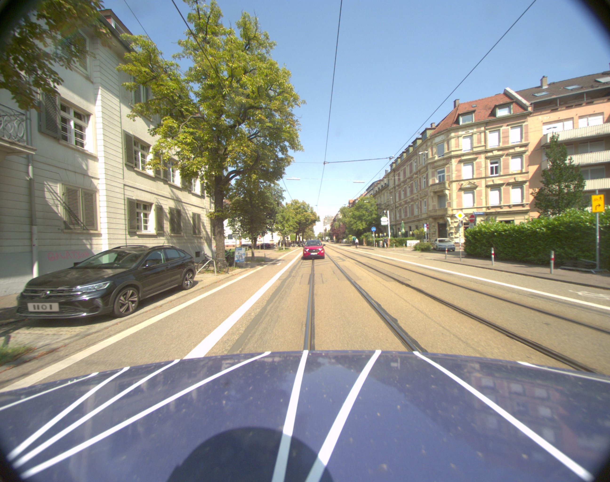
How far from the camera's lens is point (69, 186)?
27.1 feet

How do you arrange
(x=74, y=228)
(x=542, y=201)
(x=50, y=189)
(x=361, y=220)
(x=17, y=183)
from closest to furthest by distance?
1. (x=17, y=183)
2. (x=50, y=189)
3. (x=74, y=228)
4. (x=542, y=201)
5. (x=361, y=220)

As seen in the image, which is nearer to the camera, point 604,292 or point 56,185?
point 604,292

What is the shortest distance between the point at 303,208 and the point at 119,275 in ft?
171

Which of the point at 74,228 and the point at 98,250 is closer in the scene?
the point at 74,228

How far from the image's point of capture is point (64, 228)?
8065 millimetres

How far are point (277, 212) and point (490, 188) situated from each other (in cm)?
3270

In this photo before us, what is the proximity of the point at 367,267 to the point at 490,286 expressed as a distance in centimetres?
601

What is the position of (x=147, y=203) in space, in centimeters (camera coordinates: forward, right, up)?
(1188, -878, 220)

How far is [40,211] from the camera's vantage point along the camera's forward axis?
739 cm

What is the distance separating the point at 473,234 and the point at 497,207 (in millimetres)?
17270

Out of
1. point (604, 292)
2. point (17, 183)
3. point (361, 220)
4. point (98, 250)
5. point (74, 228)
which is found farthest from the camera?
point (361, 220)

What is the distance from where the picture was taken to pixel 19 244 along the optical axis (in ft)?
22.4

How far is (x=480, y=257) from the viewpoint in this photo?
13.9 meters

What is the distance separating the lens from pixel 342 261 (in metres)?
17.2

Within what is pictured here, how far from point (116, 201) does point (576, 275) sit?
19.8 m

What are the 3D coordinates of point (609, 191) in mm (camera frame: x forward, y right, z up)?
(22401, 31750, 5429)

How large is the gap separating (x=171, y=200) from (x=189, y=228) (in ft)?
8.49

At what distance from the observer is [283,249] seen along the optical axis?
38031mm

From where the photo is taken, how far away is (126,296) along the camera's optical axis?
4.75 m

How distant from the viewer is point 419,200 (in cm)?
3374

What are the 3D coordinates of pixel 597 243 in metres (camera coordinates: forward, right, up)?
(8.22, 11.19, -0.02)

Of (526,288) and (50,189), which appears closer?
(526,288)
